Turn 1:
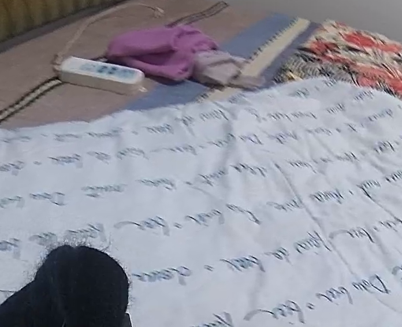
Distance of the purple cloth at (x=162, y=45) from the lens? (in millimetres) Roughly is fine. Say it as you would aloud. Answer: eight hundred ninety-seven millimetres
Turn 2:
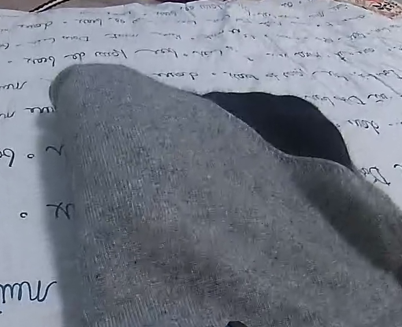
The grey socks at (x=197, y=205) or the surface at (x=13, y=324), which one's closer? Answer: the surface at (x=13, y=324)
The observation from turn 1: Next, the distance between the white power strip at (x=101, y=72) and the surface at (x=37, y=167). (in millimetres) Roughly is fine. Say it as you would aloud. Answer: three hundred ninety-two millimetres
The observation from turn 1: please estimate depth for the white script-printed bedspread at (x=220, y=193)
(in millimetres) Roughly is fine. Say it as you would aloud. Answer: four hundred seventy-nine millimetres
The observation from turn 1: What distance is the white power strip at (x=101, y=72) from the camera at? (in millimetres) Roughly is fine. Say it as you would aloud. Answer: eight hundred thirty-one millimetres
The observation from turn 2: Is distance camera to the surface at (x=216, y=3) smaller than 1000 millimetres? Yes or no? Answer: yes
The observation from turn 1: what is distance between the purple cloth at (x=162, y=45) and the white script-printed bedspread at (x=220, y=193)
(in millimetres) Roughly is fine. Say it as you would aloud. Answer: five hundred fourteen millimetres
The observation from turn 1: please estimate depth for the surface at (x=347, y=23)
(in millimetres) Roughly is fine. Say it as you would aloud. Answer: one thousand seven hundred eighty-six millimetres
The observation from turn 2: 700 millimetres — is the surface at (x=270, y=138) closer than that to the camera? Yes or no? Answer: yes
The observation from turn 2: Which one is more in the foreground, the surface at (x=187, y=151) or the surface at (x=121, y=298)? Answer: the surface at (x=121, y=298)
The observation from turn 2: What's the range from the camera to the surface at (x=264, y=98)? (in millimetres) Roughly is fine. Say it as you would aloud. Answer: three hundred fifty-eight millimetres
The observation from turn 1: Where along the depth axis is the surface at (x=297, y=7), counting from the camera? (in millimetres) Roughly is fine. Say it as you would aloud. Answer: one thousand eight hundred fifty-three millimetres
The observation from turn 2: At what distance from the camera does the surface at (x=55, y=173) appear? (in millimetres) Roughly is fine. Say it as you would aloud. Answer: two hundred ninety-one millimetres
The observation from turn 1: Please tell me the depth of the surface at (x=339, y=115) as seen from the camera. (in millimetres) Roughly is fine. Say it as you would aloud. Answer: six hundred seventy-two millimetres
